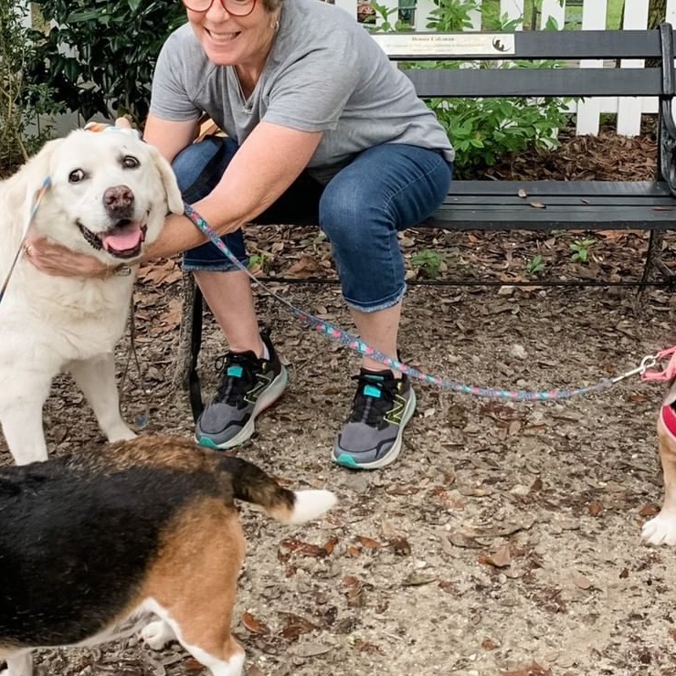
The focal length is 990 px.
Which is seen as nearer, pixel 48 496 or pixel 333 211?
pixel 48 496

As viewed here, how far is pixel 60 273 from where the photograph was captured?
3.02 metres

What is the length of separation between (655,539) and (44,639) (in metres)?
1.88

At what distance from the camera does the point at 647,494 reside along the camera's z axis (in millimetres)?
3422

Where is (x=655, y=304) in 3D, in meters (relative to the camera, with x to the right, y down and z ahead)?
(1.57, -0.17, 4.91)

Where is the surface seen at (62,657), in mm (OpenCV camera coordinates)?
(-743, 861, 2713)

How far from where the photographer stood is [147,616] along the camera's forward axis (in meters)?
2.32

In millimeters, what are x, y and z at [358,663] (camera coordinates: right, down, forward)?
(55, 870, 2691)

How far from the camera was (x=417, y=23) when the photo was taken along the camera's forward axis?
6.65 metres

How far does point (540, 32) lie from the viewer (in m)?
4.69

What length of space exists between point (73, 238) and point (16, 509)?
1019 mm

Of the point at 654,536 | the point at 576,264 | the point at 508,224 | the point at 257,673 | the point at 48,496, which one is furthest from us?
the point at 576,264

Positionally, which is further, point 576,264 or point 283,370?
point 576,264

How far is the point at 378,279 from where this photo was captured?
3.53 metres

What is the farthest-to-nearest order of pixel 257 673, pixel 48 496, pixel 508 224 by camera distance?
1. pixel 508 224
2. pixel 257 673
3. pixel 48 496

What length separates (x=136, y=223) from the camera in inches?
112

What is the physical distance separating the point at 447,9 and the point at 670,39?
163 centimetres

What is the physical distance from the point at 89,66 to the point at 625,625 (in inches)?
180

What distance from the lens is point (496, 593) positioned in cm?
294

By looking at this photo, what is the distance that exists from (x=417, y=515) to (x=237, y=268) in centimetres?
114

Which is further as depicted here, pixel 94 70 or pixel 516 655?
pixel 94 70

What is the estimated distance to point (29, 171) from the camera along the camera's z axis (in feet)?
9.57

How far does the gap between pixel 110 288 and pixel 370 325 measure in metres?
1.01
